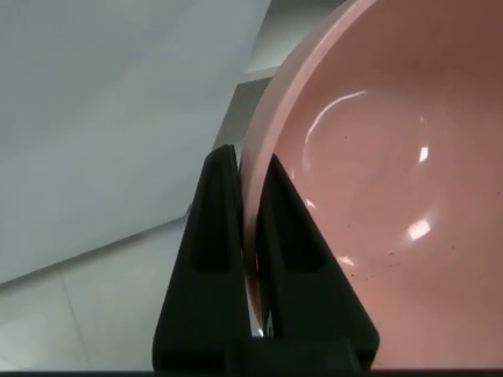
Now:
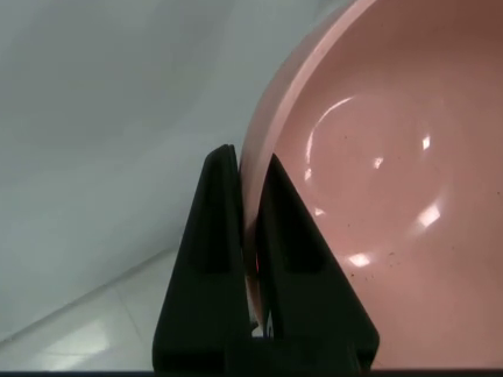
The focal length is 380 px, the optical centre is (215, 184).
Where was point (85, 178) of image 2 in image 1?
[51, 136]
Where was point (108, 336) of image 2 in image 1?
[44, 328]
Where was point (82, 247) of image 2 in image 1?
[36, 210]
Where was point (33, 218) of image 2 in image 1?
[0, 163]
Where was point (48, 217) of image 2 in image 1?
[13, 166]
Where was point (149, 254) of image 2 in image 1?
[96, 241]
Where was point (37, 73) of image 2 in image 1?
[32, 28]
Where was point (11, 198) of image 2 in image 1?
out of view
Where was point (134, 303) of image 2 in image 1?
[75, 298]
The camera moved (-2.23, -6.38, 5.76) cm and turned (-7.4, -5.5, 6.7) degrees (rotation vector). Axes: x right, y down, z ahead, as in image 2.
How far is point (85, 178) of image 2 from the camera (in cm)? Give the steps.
Match in image 1: (51, 136)
Lens distortion: small
Corrected for the turn = (51, 136) rotated by (7.4, 5.5, -6.7) degrees = (82, 105)
Parallax in y = 105 - 178 = -73 px
Pixels from centre = 105 - 184 = -79 px
Depth = (focal length * move down - pixels from centre * move ahead) / parallax = (380 * (-6.38) - (-79) * 5.76) / (-73) = (-2424.4 - (-455.04)) / (-73) = -1969.36 / (-73) = 27.0 cm
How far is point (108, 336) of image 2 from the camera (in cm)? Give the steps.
Match in image 1: (44, 328)
Lens distortion: small
Corrected for the turn = (44, 328) rotated by (7.4, 5.5, -6.7) degrees = (106, 286)
Parallax in y = 286 - 336 = -50 px
Pixels from centre = 286 - 184 = 102 px
Depth = (focal length * move down - pixels from centre * move ahead) / parallax = (380 * (-6.38) - 102 * 5.76) / (-50) = (-2424.4 - 587.52) / (-50) = -3011.92 / (-50) = 60.2 cm
